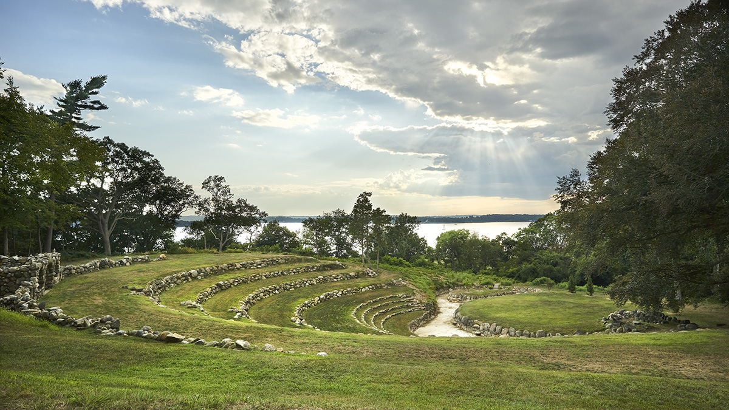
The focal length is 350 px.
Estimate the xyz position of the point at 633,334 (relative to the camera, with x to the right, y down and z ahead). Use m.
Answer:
(11.09, 5.33, 14.43)

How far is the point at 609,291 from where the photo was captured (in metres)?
15.0

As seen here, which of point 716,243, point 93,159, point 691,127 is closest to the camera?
point 691,127

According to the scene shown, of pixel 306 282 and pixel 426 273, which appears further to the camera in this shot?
pixel 426 273

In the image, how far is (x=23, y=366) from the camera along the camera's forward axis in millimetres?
7336

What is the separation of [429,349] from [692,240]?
10.4m

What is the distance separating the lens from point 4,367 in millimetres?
7113

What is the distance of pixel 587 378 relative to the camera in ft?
26.6

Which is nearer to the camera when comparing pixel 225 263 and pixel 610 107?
pixel 610 107

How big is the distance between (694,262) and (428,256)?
54.6 m

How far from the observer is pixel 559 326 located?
20484 mm

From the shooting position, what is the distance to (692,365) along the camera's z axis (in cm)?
969

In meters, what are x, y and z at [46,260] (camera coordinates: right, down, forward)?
(-14.76, 2.57, 16.27)

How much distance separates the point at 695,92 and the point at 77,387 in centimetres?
1459

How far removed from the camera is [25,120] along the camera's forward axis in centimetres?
1585

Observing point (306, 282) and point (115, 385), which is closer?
point (115, 385)

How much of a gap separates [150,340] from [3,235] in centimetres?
2793

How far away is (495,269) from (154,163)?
171ft

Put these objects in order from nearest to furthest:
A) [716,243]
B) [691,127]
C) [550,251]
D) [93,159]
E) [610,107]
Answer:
[691,127], [716,243], [610,107], [93,159], [550,251]

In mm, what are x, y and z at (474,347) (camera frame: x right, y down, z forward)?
(3641, 4694, 11570)

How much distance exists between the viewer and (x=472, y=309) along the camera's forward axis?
26797 mm

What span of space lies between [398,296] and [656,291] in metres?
21.0

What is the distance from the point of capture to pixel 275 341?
1162cm
